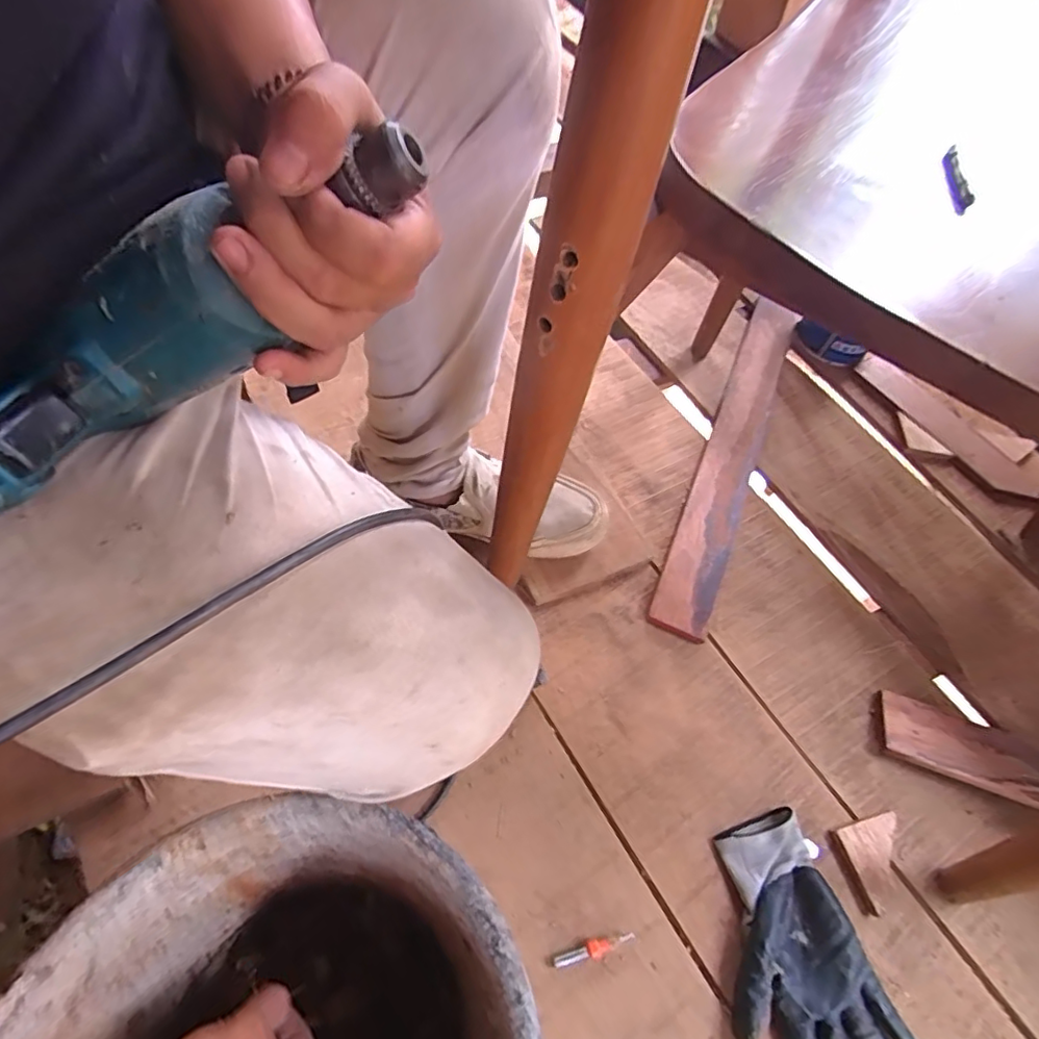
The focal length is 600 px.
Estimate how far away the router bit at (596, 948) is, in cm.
47.8
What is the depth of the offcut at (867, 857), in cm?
53.7
